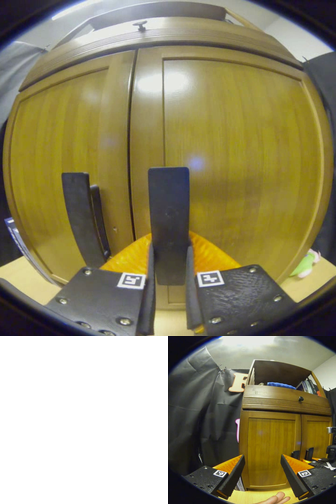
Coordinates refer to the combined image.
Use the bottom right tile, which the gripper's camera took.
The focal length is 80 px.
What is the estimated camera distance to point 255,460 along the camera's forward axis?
266mm

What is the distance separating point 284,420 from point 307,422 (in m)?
0.122

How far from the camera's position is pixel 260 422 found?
29.4 centimetres

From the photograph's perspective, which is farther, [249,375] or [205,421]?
[205,421]

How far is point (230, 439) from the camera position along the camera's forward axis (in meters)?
0.642

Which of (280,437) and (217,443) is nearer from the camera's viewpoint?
(280,437)

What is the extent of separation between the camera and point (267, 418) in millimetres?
295

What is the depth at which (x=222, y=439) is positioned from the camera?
625mm

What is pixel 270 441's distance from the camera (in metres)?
0.279

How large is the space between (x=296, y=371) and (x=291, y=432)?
66.9cm

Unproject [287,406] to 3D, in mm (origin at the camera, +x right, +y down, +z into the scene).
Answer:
(155, -69, 300)

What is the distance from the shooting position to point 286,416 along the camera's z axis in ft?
0.964

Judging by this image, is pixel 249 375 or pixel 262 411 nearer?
pixel 262 411

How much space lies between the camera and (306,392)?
1.039 feet

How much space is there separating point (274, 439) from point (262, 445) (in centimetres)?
5.9

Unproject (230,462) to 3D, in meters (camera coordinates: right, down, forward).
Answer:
(-0.041, 0.084, 0.111)

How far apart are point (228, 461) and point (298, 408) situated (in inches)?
13.77
